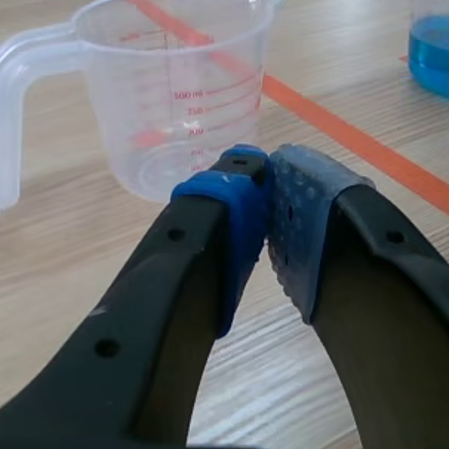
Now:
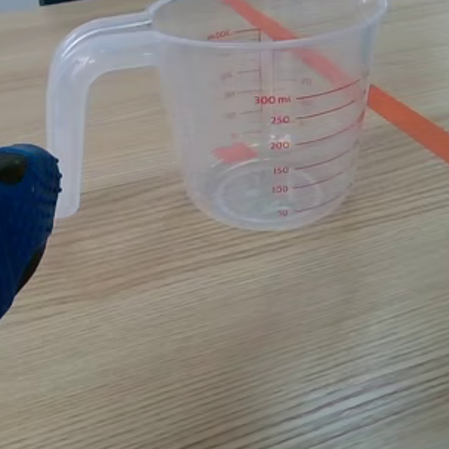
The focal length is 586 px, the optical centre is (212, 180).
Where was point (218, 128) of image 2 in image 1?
[142, 120]
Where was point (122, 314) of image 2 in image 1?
[74, 284]
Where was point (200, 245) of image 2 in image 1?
[131, 220]
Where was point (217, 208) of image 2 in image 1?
[142, 188]
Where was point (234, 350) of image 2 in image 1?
hidden
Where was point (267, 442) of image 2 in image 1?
[210, 363]
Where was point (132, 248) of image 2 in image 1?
[72, 228]
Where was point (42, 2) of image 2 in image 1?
out of view
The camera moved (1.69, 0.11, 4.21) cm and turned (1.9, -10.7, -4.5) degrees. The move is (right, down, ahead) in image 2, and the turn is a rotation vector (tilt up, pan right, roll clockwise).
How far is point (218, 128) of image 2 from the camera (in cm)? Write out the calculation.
Match in image 1: (142, 120)
Lens distortion: small
Corrected for the turn = (142, 120) rotated by (-1.9, 10.7, 4.5) degrees = (256, 139)
Parallax in x = 256 − 218 = 38 px
Pixels from centre = 256 − 212 = 44 px
Depth = (focal length × move right − pixels from centre × move ahead) / parallax = (586 × 1.69 − 44 × 4.21) / 38 = (990.34 − 185.24) / 38 = 805.1 / 38 = 21.2 cm
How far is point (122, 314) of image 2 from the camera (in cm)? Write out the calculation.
Match in image 1: (74, 284)
Lens distortion: small
Corrected for the turn = (74, 284) rotated by (-1.9, 10.7, 4.5) degrees = (177, 294)
Parallax in x = 177 − 122 = 55 px
Pixels from centre = 177 − 212 = -35 px
Depth = (focal length × move right − pixels from centre × move ahead) / parallax = (586 × 1.69 − (-35) × 4.21) / 55 = (990.34 − (-147.35)) / 55 = 1137.69 / 55 = 20.7 cm
